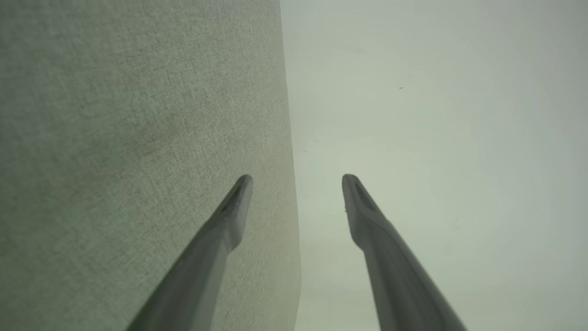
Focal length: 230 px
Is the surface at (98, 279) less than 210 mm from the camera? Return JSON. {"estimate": true}
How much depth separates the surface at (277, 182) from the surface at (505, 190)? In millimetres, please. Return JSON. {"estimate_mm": 156}
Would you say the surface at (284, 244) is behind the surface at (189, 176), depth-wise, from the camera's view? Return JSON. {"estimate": true}
